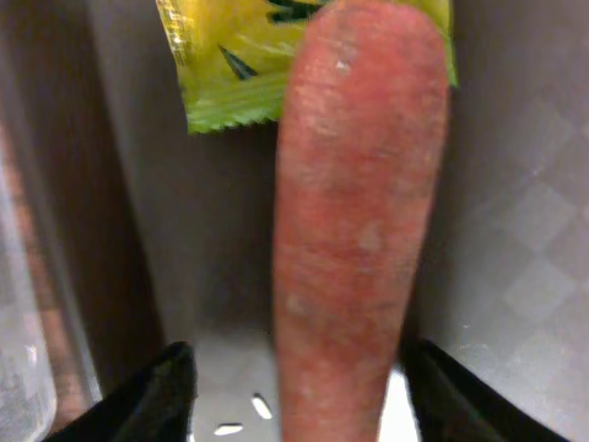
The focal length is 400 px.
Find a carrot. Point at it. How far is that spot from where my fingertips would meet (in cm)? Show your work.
Where the fingertips would meet: pixel (297, 362), depth ≈ 9.5 cm
Carrot: pixel (365, 118), depth ≈ 5.8 cm
Ahead = object depth - fingertip depth = 5.8 - 9.5 = -3.7 cm
Right of the fingertips ≈ 1.0 cm
Down from the fingertips ≈ -4.9 cm
Distance = √(ahead² + right² + down²) = √((-3.7)² + 1.0² + (-4.9)²) = 6.2 cm
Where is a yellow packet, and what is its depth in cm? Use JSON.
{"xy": [233, 37], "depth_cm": 7.8}
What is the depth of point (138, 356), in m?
0.103
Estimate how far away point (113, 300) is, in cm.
9.9
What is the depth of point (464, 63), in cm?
8.3
